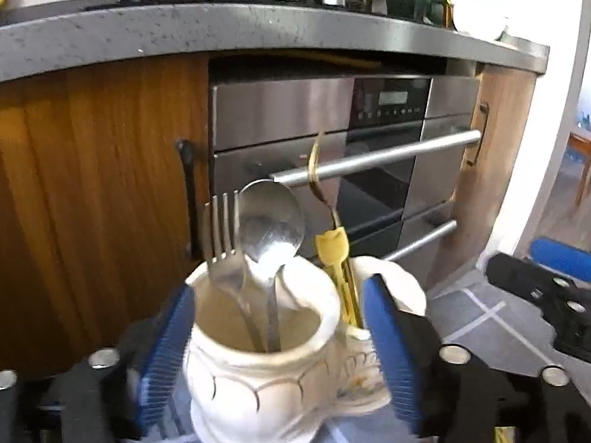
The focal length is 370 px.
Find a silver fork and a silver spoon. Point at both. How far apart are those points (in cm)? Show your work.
Silver fork: pixel (226, 265), depth ≈ 20.7 cm
Silver spoon: pixel (272, 217), depth ≈ 20.5 cm
Offset in the image plane ≈ 3.9 cm
Depth offset = 20.7 − 20.5 = 0.2 cm
Total distance = √(offset in the image plane² + depth offset²) = √(3.9² + 0.2²) = 3.9 cm
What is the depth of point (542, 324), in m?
0.353
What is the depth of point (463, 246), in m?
1.026
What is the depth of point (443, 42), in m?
0.503
